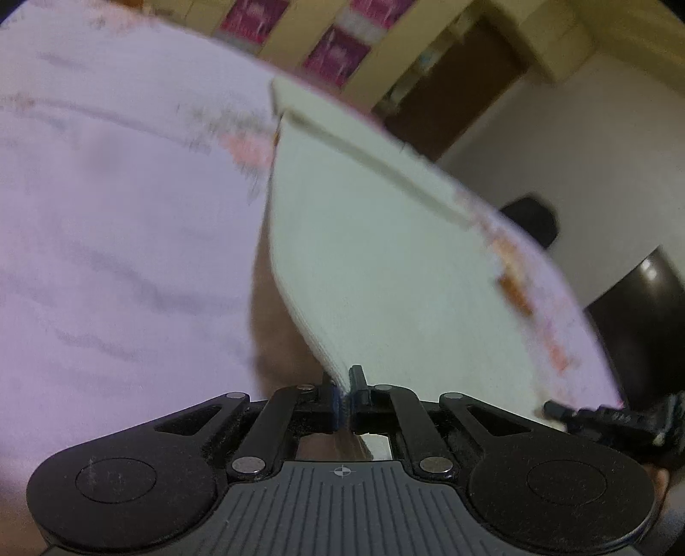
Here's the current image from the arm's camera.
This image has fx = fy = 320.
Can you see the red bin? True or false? false
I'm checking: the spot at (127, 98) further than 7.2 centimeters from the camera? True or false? true
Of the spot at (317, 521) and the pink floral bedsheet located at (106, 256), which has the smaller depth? The spot at (317, 521) is closer to the camera.
